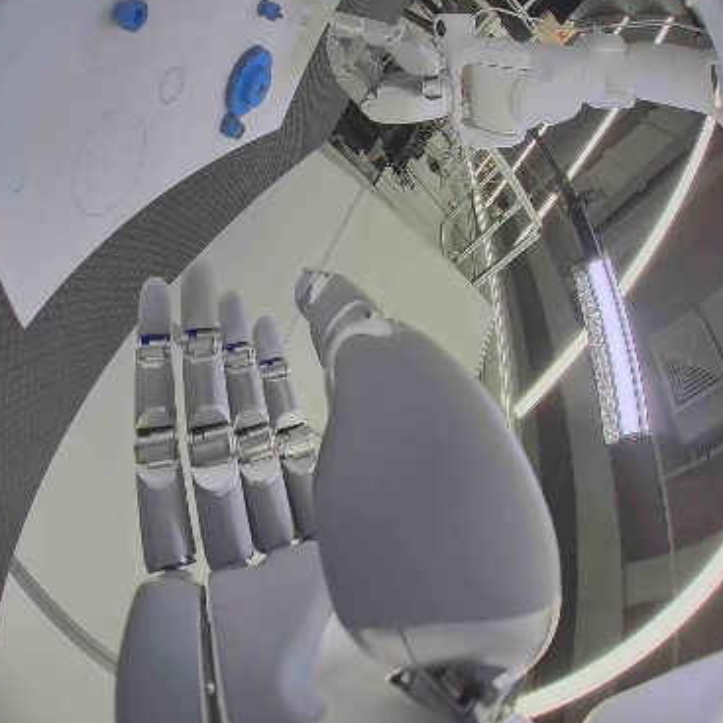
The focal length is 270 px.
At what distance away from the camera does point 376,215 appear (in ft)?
3.65

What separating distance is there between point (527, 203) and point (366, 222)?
77.7cm

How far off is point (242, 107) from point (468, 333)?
50.85 inches

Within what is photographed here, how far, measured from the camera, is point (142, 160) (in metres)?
0.14

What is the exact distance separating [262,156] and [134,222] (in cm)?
25.3

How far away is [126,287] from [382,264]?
3.358 ft

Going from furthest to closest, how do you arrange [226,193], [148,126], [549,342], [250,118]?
1. [549,342]
2. [226,193]
3. [250,118]
4. [148,126]

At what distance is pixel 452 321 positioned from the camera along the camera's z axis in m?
1.26

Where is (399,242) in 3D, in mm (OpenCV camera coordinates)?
(175, -429, 1153)

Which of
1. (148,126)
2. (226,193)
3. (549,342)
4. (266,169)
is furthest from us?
(549,342)

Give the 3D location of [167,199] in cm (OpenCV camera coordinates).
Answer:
(-18.4, -13.0, 19.7)

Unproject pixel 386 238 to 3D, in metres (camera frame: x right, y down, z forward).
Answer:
(0.111, -0.435, 1.131)

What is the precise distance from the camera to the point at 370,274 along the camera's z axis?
3.649 feet

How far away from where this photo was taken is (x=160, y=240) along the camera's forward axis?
0.719 feet

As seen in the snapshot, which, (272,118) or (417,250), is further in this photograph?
(417,250)

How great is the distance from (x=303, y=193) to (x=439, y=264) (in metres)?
0.67

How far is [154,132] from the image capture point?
130 millimetres

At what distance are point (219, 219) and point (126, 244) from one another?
197 millimetres

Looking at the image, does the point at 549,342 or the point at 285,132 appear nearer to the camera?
the point at 285,132

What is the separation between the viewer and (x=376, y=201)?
110.4 centimetres

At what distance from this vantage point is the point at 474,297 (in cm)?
129.2

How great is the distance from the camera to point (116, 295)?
0.18 metres

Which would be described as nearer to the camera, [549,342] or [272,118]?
[272,118]
